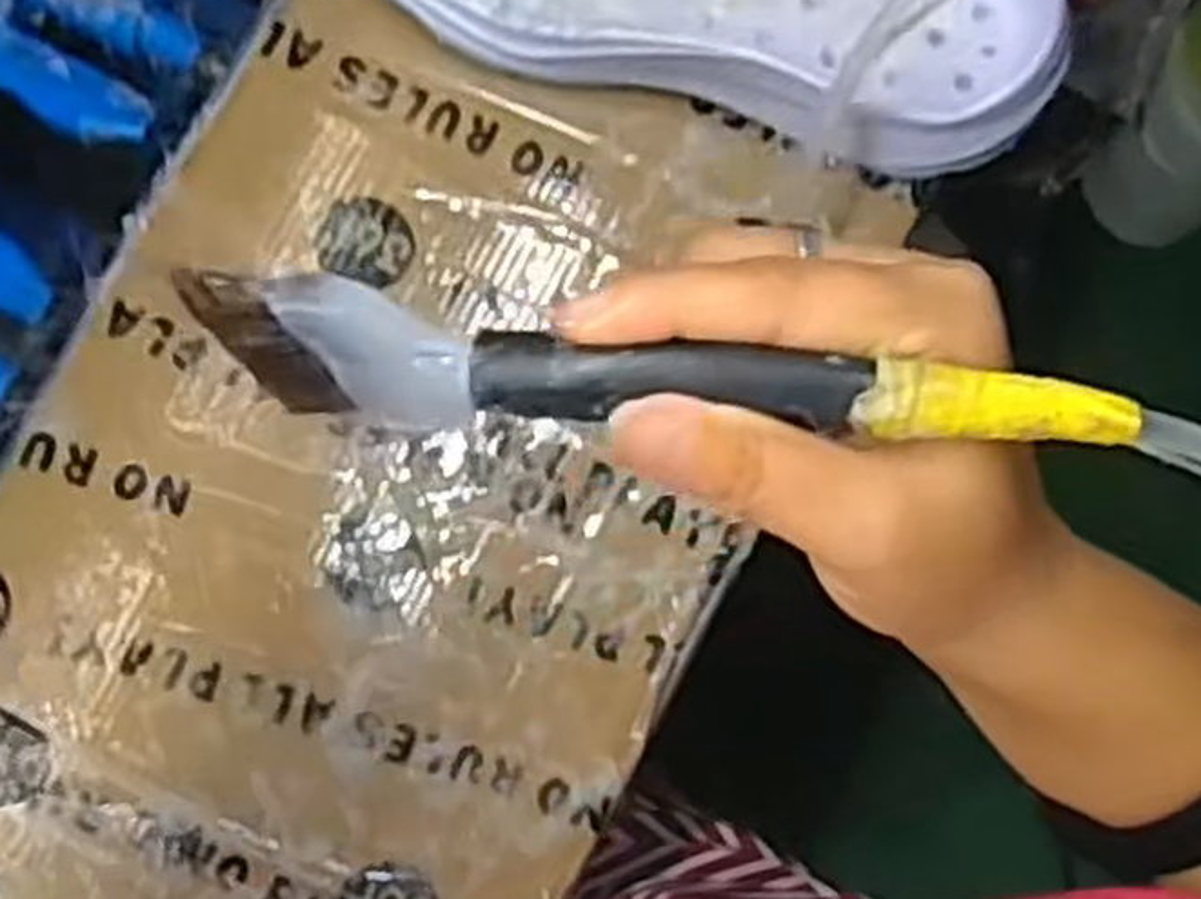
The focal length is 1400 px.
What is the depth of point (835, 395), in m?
0.254
